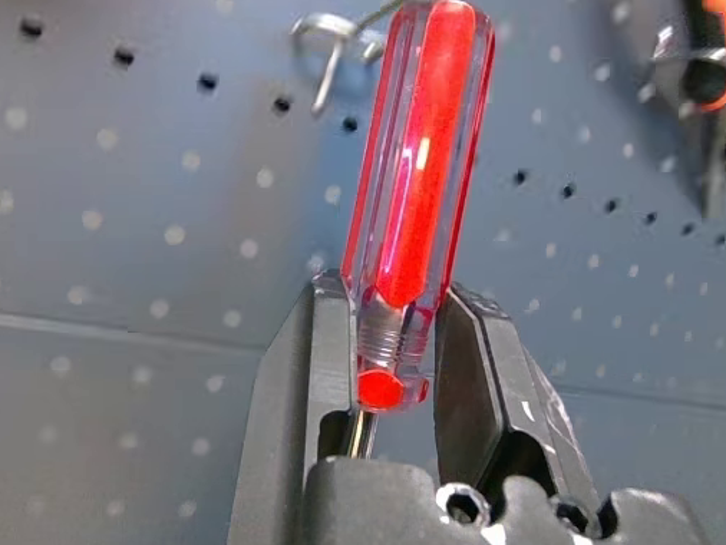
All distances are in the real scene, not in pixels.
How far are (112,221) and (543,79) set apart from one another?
0.160m

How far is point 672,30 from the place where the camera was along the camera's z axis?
0.226 metres

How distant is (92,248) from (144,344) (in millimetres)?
35

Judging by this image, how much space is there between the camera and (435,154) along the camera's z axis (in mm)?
167

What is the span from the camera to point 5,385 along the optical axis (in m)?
0.172

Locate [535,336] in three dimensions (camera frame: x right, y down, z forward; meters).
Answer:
(0.070, 0.026, 0.231)

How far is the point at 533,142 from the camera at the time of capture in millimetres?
215

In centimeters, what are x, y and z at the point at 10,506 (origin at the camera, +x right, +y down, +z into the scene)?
(-11.3, 7.5, 17.9)

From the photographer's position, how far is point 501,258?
21.9 cm

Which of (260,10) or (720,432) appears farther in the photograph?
(720,432)

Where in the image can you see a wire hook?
(357, 27)

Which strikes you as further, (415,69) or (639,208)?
(639,208)

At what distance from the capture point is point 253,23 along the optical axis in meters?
0.175

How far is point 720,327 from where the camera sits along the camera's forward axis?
263 millimetres

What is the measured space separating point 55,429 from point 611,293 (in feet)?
0.706

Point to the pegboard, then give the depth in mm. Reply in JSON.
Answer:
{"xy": [114, 205], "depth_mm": 172}

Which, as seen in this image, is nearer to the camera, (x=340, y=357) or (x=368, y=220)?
(x=340, y=357)

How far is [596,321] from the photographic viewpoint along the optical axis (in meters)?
0.239

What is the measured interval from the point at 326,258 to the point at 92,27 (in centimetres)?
10.0
